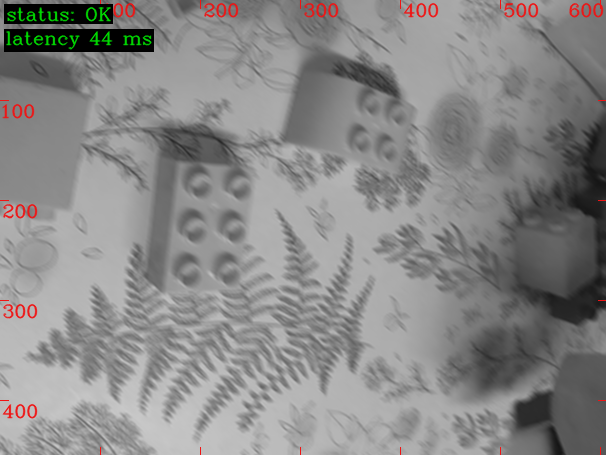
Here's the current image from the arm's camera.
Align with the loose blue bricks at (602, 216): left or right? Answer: right
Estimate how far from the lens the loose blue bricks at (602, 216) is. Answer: 34.5 cm
